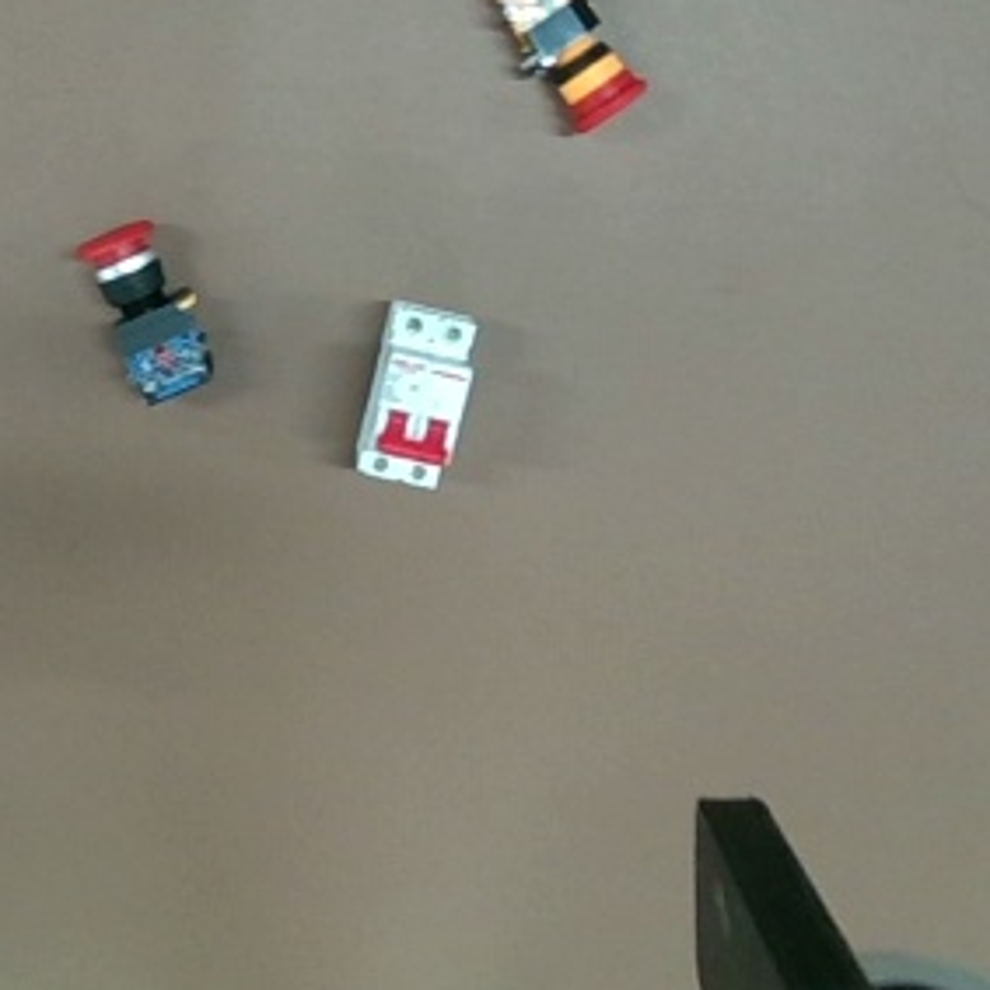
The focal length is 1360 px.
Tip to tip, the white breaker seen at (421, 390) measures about 7.5cm.
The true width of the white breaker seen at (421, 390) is 4.0cm.
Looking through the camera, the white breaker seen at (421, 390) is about 57.4cm away.
